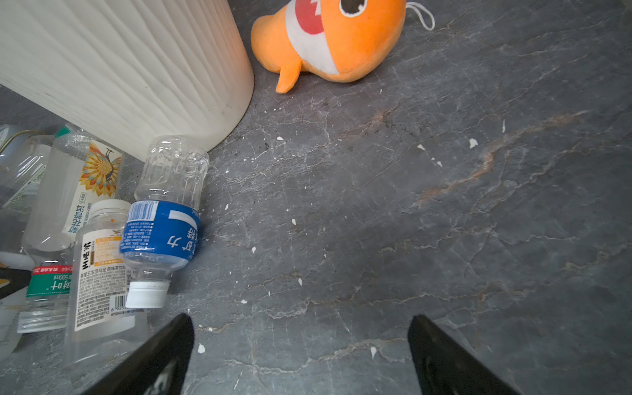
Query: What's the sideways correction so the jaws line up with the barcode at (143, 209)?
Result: left by 0.144 metres
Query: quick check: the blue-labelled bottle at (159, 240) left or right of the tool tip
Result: left
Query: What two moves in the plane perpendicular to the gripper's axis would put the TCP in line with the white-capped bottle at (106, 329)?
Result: left by 0.164 metres / down by 0.091 metres
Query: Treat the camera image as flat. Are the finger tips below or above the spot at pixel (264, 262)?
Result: below
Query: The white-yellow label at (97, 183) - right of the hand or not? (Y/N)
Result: N
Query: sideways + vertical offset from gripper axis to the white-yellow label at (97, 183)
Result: left by 0.256 metres / down by 0.023 metres
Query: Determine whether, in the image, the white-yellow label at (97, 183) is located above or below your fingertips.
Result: above
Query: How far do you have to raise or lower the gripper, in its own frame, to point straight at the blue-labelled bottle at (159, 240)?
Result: down by 0.034 metres
